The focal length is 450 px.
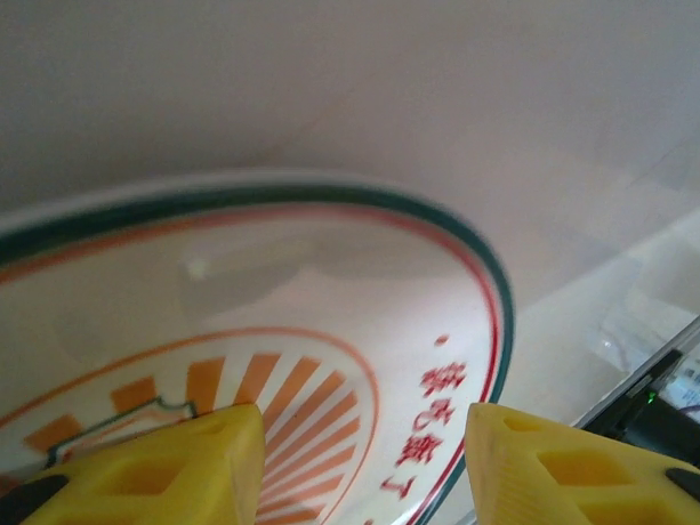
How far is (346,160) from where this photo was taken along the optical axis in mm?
81

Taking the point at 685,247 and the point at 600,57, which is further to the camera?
the point at 685,247

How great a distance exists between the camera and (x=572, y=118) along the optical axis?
0.393 ft

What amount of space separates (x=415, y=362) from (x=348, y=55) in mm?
89

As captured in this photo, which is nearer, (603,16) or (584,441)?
(584,441)

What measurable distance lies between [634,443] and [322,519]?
403mm

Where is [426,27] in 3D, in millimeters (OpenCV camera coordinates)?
(13, -41, 77)

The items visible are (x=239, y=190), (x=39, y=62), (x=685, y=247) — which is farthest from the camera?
(x=685, y=247)

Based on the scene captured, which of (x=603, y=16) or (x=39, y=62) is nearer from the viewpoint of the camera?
(x=39, y=62)

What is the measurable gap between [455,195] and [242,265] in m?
0.054

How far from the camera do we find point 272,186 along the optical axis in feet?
0.243

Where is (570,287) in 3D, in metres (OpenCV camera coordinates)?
(0.091, 0.010, 0.184)

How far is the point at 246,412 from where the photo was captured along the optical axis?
0.086 meters

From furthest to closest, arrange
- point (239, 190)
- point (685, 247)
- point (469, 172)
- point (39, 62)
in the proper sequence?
point (685, 247) > point (469, 172) > point (239, 190) > point (39, 62)

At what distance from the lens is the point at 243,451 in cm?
8.0

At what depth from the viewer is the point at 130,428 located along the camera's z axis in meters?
0.076

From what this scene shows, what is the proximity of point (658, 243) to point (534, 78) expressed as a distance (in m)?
0.181

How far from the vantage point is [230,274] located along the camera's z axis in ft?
0.252

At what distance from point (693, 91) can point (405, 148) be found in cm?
14.1

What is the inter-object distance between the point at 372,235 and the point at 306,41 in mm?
40

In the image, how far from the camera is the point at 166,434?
0.078 m

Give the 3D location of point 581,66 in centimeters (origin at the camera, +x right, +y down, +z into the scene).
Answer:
(5.8, -4.9, 11.1)

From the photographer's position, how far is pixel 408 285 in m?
0.110
